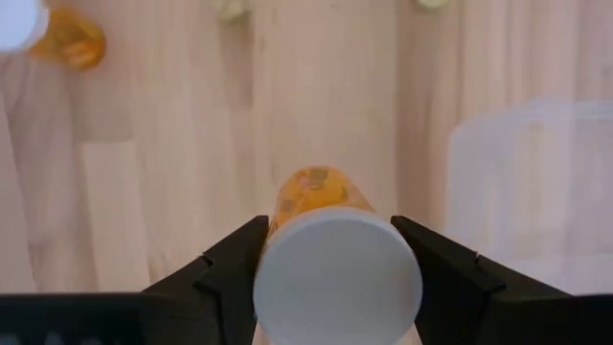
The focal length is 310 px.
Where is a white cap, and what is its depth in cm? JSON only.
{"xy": [339, 286], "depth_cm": 8.2}
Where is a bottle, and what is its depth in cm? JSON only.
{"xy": [52, 33], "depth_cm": 18.0}
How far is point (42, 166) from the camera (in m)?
0.238
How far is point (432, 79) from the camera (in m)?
0.241
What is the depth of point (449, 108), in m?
0.244
